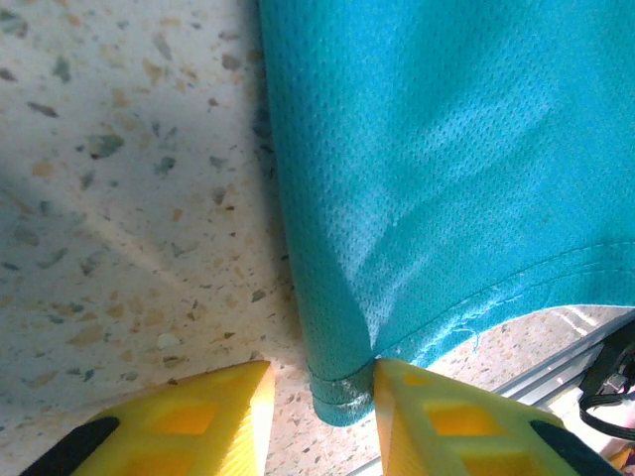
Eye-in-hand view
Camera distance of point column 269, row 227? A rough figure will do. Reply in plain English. 7 centimetres from the camera.
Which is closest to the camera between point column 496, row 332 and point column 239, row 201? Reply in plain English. Point column 239, row 201 is closer to the camera.
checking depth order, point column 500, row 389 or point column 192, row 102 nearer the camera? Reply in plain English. Going with point column 192, row 102.
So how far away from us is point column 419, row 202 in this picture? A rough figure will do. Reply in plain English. 8 centimetres or so.
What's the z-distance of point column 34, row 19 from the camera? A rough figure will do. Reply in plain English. I'd estimate 4 centimetres.
